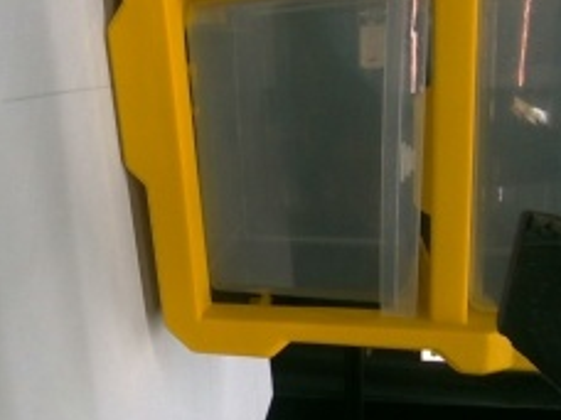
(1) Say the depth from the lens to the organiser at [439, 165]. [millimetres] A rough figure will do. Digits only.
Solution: 183
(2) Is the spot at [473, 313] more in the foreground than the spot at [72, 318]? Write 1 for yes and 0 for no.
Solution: 0
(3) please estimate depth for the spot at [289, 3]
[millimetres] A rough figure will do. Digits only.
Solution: 182
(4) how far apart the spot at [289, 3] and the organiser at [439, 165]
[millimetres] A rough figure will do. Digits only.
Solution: 73
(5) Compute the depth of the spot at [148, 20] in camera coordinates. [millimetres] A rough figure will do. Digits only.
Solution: 177
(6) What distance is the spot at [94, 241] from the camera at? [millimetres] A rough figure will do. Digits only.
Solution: 176
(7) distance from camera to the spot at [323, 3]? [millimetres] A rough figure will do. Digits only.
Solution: 180
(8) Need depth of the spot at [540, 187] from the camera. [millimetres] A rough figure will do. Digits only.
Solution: 186
